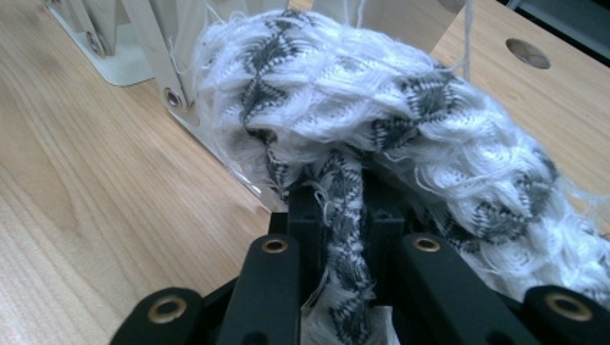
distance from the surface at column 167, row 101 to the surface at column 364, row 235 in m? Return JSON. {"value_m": 0.129}
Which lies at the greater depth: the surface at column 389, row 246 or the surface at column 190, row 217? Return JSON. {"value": "surface at column 190, row 217"}
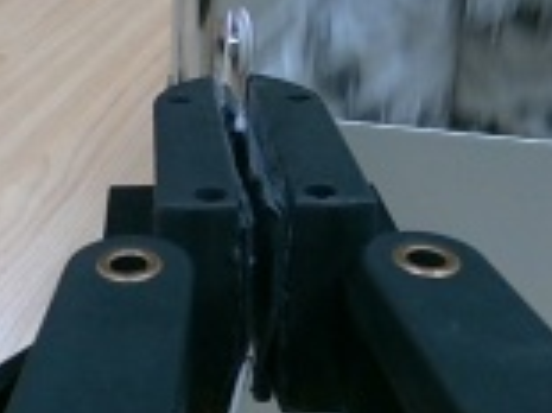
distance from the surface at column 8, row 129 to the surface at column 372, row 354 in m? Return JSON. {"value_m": 0.307}
